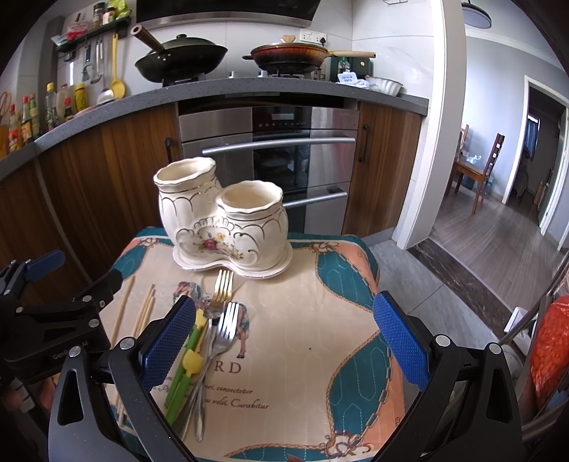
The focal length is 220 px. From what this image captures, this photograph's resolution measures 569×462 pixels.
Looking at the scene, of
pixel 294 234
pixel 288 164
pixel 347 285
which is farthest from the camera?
pixel 288 164

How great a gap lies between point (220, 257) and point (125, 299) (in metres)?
0.167

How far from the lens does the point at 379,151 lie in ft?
2.598

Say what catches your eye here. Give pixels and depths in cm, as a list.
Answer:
- steel oven [270, 156]: 62.4 cm

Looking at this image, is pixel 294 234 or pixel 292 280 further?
pixel 294 234

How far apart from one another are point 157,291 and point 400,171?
1.052 metres

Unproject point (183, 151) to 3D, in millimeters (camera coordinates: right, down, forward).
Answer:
(-267, -219, 506)

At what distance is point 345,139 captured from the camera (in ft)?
2.116

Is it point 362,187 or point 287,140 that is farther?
point 362,187

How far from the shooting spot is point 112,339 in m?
0.196

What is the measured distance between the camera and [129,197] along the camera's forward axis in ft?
1.621

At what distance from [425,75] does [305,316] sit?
1.126 meters

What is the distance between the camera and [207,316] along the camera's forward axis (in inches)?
9.52

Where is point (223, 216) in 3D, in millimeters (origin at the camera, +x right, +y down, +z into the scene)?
(-71, -21, 246)

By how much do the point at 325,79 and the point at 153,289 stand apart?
48.52 inches

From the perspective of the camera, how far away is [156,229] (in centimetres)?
38.6

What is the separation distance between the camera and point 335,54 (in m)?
0.651

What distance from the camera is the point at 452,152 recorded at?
0.849 metres
